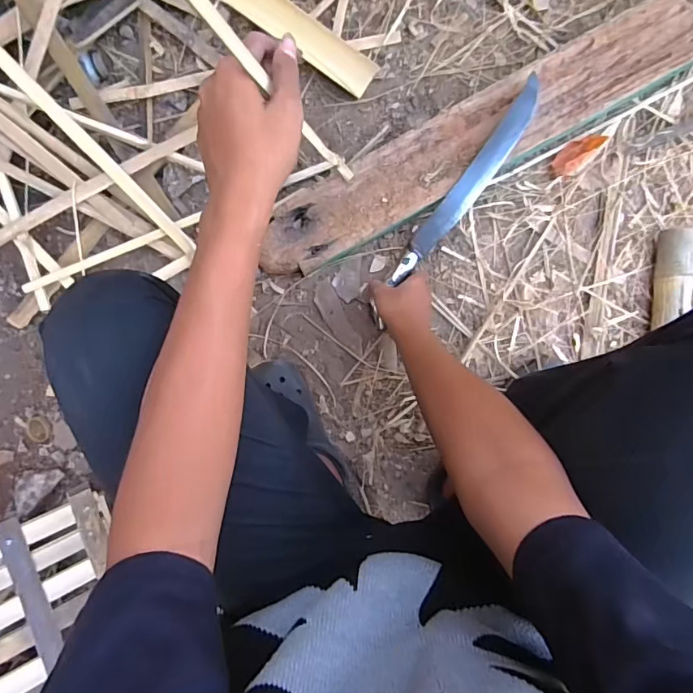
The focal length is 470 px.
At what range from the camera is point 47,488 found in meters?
0.71

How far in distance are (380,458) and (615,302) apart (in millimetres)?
424

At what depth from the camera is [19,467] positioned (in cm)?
72.1

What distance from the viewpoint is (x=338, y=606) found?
0.37 metres

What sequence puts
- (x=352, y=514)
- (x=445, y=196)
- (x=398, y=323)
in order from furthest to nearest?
(x=445, y=196), (x=398, y=323), (x=352, y=514)

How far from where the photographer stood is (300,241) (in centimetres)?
69.5

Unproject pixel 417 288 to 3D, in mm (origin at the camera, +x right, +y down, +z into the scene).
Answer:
(94, -78, 634)

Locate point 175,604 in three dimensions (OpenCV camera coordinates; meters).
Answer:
(-0.099, 0.148, 0.268)

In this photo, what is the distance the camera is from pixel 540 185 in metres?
0.72

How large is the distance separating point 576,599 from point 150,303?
0.33m

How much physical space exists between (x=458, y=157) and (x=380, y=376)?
0.34m

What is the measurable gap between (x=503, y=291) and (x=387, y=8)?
46.9cm

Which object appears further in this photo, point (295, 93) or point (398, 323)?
point (398, 323)

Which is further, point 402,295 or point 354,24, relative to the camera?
point 354,24

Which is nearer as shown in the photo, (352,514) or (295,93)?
(295,93)

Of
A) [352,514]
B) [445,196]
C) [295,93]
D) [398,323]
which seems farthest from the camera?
[445,196]

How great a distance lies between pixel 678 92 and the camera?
2.337ft

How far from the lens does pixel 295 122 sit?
0.33 meters

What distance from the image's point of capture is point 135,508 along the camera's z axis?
29.2 cm

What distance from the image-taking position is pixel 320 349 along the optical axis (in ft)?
2.43

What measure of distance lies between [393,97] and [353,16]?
139 mm

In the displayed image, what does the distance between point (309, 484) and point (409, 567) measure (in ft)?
0.38

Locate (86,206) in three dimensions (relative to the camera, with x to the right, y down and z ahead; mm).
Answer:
(-390, -210, 677)
